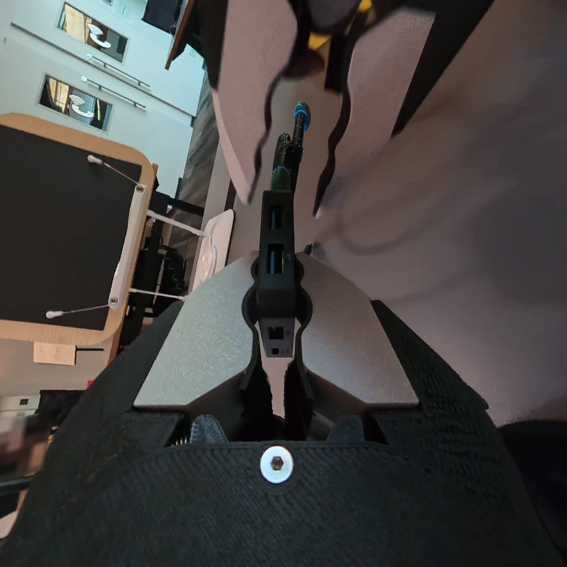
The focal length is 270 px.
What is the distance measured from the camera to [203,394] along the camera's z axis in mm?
66

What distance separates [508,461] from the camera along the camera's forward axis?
0.180 ft

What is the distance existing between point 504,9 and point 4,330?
2.135 feet

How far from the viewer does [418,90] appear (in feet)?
0.36

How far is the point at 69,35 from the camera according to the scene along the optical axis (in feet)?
11.97

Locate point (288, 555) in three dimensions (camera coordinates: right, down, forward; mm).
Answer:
(1, 39, 41)

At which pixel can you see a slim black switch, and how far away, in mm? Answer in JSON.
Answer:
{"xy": [276, 231], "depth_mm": 105}

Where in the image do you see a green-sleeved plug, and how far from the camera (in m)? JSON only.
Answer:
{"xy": [279, 178], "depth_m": 0.136}

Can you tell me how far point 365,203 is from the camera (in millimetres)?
255

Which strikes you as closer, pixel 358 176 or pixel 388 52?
pixel 388 52

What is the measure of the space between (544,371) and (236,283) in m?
0.16

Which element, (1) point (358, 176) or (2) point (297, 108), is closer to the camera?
(2) point (297, 108)

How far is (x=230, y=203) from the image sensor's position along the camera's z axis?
1.814 feet

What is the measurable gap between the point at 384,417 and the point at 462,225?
0.17 m

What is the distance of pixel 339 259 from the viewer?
0.885 ft

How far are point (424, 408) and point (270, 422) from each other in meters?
0.25

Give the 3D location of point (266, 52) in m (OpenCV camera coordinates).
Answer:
(-0.006, -0.089, 0.102)

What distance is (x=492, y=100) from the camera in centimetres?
18.0

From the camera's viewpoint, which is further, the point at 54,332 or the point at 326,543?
the point at 54,332
